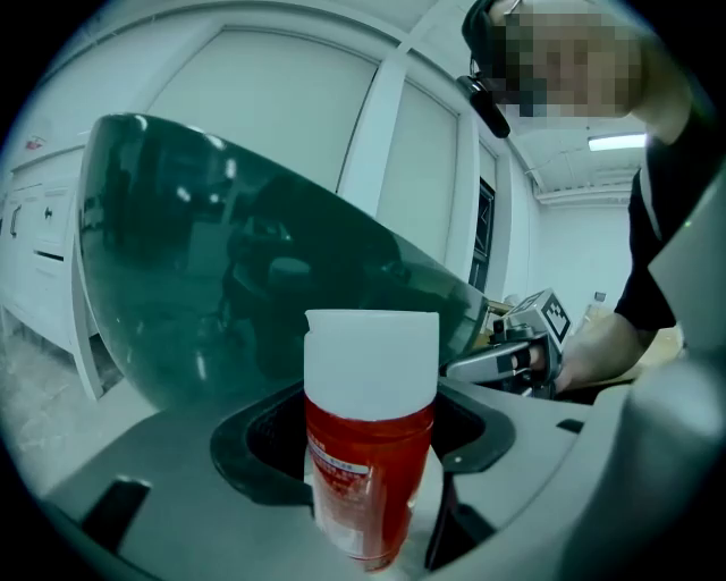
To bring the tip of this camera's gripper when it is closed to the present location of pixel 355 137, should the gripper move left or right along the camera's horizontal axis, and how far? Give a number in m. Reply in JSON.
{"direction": "left", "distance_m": 0.063}

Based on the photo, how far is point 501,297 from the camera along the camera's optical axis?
5.101ft

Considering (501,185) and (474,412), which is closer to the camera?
(474,412)

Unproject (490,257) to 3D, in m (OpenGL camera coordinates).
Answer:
(1.454, 0.413, -1.698)

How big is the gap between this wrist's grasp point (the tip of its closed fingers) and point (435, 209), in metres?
1.463

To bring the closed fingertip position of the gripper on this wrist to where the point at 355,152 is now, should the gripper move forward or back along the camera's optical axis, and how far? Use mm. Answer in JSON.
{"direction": "forward", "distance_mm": 678}

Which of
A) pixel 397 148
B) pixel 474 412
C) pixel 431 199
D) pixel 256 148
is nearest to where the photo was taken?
pixel 474 412

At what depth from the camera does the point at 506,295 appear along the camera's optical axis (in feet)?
5.206

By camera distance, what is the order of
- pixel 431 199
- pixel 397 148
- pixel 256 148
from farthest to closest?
1. pixel 431 199
2. pixel 397 148
3. pixel 256 148

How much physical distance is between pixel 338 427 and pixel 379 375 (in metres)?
0.033

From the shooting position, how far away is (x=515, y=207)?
1518 mm

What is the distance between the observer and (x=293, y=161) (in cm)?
78.5

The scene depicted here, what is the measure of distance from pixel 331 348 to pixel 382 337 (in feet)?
0.069

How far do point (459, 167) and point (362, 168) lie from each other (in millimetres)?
1099

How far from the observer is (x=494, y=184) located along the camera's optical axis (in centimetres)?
159.4

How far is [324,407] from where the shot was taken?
0.067m

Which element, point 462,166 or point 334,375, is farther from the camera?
point 462,166

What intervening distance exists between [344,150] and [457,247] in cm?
109.5

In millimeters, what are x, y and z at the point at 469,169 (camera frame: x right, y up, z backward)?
(923, 1090, -1183)

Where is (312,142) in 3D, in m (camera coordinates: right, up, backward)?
(-0.310, 0.899, -0.805)

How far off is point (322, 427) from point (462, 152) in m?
2.049

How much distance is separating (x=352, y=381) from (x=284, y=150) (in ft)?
3.852

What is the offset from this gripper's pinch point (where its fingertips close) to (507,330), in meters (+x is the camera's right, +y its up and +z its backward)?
(0.210, -0.005, -0.104)

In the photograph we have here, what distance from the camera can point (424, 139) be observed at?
112.0 cm

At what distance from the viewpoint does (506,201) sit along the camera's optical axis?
1532 mm

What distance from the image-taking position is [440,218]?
128.5cm
